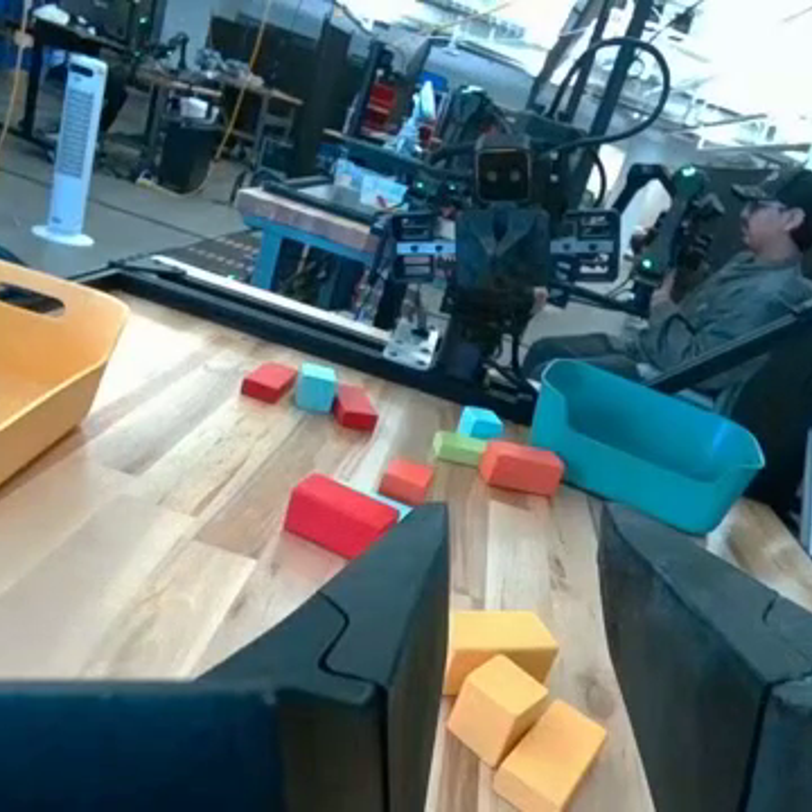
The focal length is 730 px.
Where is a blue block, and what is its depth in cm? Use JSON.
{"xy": [316, 384], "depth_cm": 62.2}
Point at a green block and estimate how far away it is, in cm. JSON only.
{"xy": [456, 449], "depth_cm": 62.0}
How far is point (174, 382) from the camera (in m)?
0.586
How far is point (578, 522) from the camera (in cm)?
58.8
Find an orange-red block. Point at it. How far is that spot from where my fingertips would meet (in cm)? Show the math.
Where the fingertips would meet: pixel (532, 540), depth: about 11.0 cm
Orange-red block: pixel (517, 465), depth: about 59.6 cm
Ahead = object depth - fingertip depth = 59.6 - 11.0 = 48.6 cm
Right of the fingertips: about 3.3 cm
Down from the fingertips: about 2.4 cm
Distance = sqrt(ahead^2 + right^2 + down^2) = sqrt(48.6^2 + 3.3^2 + 2.4^2) = 48.8 cm
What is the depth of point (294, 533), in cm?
44.0
